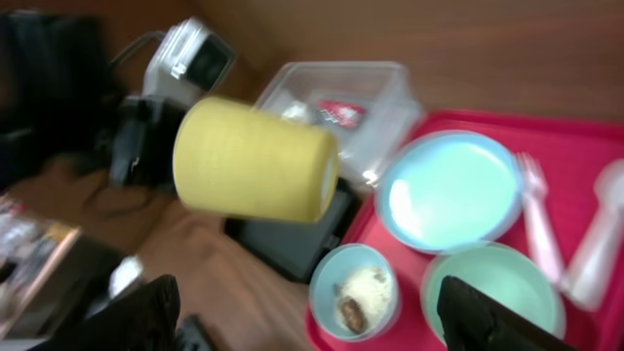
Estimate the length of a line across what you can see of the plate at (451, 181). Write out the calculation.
Actual size ≈ 18.7 cm
Edge pixels: (377, 207), (520, 173)
Size in pixels = sqrt((520 - 377)^2 + (207 - 173)^2) = 147 px
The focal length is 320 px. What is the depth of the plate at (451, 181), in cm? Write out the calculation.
Distance = focal length * actual size / size in pixels = 320 * 18.7 / 147 = 40.7 cm
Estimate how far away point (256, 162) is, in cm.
17.0
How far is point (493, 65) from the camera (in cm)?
51.1
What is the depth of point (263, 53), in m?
1.009
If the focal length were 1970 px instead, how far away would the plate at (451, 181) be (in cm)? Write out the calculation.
Distance = focal length * actual size / size in pixels = 1970 * 18.7 / 147 = 250.6 cm
